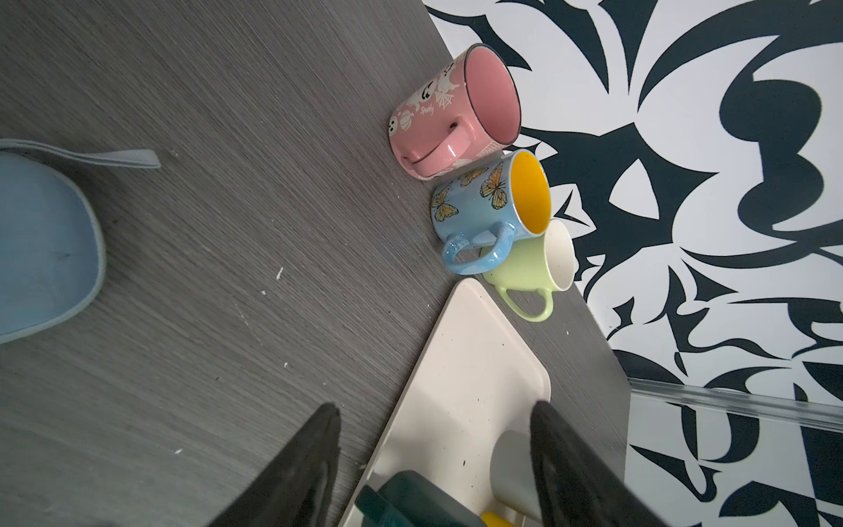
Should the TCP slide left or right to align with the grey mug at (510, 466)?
It's right for the grey mug at (510, 466).
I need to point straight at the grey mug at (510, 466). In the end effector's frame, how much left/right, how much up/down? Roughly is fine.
Go 10 centimetres right and 30 centimetres down.
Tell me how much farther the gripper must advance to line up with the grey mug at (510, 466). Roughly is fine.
About 16 centimetres.
